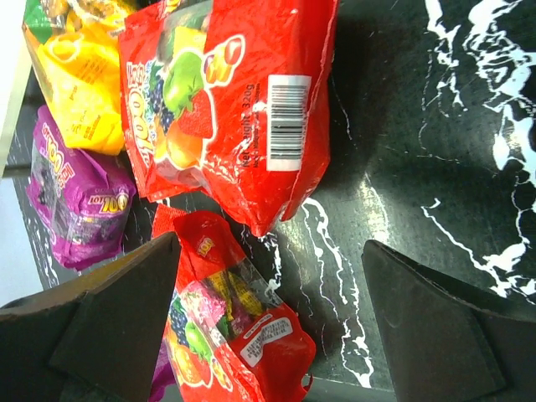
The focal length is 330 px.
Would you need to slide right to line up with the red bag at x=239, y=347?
no

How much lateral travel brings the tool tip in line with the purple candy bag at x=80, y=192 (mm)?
Something like 182 millimeters left.

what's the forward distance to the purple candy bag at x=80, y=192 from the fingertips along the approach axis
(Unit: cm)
13 centimeters or so.

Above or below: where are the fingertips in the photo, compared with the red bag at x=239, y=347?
The fingertips appear above the red bag at x=239, y=347 in the photo.

